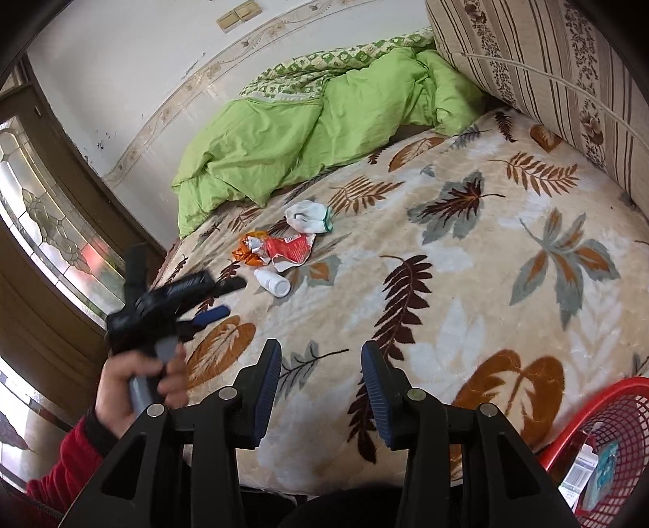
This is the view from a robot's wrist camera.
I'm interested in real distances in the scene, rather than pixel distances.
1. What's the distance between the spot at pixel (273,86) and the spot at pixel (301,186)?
~0.371m
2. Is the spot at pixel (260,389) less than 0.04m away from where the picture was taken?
no
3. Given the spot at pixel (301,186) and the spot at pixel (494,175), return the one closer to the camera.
the spot at pixel (494,175)
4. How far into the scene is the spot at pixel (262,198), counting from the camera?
~0.656m
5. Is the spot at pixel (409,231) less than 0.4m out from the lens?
yes
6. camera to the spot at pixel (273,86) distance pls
~0.599m
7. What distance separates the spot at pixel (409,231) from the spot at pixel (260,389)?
~0.307m
